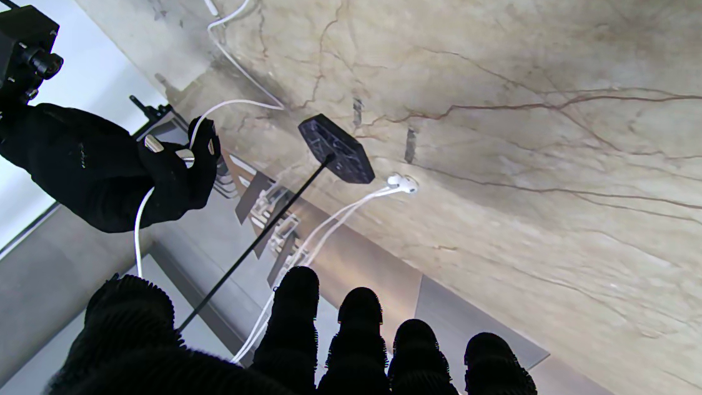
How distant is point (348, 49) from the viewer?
0.758 ft

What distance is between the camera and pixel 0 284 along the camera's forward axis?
2.727 ft

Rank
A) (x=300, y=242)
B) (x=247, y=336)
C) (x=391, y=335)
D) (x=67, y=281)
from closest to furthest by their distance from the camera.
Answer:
(x=391, y=335), (x=247, y=336), (x=300, y=242), (x=67, y=281)

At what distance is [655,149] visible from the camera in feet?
0.47

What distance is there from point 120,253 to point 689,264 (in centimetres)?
103.4

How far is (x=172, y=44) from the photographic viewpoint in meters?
0.49

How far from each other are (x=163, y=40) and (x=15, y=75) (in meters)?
0.33

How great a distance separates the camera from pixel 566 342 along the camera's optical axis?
37.0cm

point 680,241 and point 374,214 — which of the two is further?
point 374,214

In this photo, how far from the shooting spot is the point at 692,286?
0.608 ft

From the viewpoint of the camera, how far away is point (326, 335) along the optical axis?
0.58 m

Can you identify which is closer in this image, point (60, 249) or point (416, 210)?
point (416, 210)

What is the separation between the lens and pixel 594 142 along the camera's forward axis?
0.525 ft

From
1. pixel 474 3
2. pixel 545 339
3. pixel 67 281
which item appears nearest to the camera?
pixel 474 3

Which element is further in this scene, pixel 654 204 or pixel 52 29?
pixel 52 29

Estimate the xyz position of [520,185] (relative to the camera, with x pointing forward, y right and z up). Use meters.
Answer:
(0.220, 0.110, 0.007)

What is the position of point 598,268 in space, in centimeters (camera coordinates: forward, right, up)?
(23.0, 17.1, -4.9)

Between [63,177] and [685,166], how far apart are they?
1.117 ft

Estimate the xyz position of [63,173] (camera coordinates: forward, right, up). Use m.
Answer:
(0.225, -0.188, 0.016)

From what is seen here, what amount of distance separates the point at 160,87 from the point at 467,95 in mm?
830

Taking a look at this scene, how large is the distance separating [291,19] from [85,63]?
154.8 centimetres

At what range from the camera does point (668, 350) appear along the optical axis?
0.25m

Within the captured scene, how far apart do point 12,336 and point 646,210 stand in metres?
1.18
